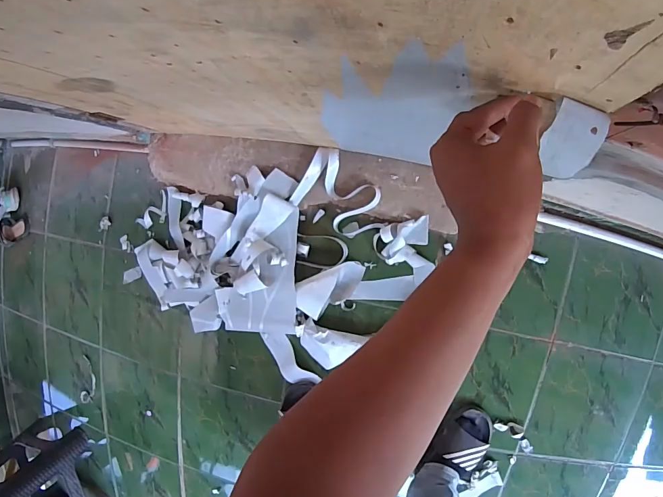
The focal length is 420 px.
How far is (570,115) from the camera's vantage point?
278 millimetres

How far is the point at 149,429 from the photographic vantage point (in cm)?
110.1

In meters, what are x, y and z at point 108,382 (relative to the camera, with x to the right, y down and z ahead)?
(-0.722, 0.384, 1.135)

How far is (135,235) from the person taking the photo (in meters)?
1.057

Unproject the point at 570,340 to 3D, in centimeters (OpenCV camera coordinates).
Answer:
(55.3, 20.2, 84.0)

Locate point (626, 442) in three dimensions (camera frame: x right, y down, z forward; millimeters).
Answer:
(779, 500, 815)

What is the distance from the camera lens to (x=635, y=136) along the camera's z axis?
1.072 feet

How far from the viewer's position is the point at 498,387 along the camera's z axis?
878 millimetres

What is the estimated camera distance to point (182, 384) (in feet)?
3.482

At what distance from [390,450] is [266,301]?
0.728 meters

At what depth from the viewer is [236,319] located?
0.972 m

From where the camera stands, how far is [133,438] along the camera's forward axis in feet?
3.698

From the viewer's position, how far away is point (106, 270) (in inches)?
43.54

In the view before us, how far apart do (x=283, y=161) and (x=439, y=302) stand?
0.729 meters
